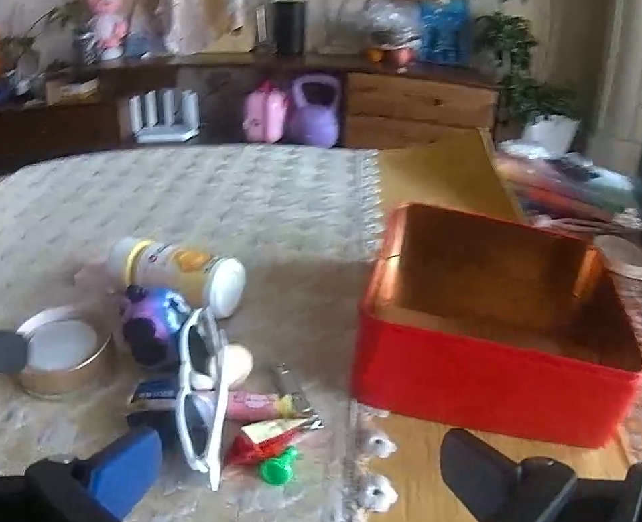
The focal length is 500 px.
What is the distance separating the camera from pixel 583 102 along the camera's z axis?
1.63m

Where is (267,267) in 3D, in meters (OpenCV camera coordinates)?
(-0.047, 0.005, 0.442)

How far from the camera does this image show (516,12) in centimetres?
155.0

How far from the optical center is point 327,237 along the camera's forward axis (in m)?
0.49

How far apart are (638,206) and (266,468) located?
568 mm

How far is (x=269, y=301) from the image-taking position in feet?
1.30

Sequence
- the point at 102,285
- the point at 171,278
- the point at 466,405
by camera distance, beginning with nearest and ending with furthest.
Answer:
1. the point at 466,405
2. the point at 171,278
3. the point at 102,285

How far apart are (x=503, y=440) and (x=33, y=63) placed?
2459 mm

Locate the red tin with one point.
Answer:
(494, 329)

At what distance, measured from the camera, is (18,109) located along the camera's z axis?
1.73 m

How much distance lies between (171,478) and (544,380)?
0.22 m

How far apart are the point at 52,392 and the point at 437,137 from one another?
1553mm

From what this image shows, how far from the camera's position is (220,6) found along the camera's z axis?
1700mm

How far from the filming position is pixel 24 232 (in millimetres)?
490

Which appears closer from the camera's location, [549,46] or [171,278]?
[171,278]

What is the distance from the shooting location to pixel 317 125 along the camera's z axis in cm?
168.4

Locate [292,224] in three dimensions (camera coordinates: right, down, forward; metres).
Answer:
(-0.029, -0.038, 0.516)

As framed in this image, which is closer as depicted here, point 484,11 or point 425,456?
point 425,456
